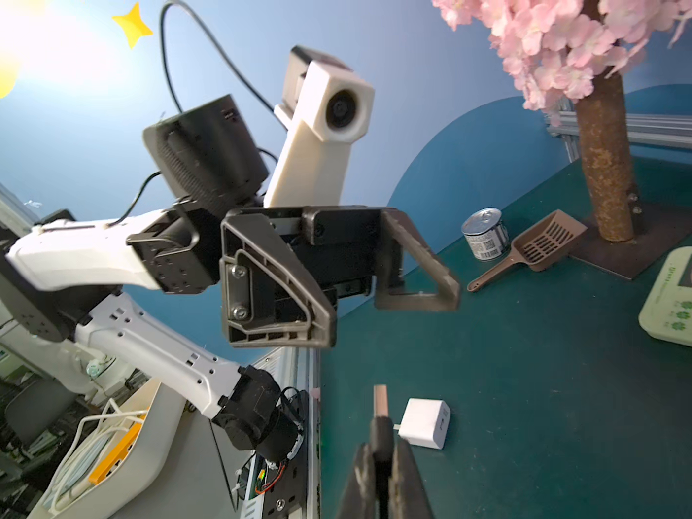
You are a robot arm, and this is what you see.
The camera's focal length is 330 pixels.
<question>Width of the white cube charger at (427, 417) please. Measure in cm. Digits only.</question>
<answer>5.8</answer>
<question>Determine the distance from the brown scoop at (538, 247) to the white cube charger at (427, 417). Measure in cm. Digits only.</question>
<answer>34.7</answer>
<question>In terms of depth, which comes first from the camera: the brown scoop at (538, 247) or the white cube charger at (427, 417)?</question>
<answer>white cube charger</answer>
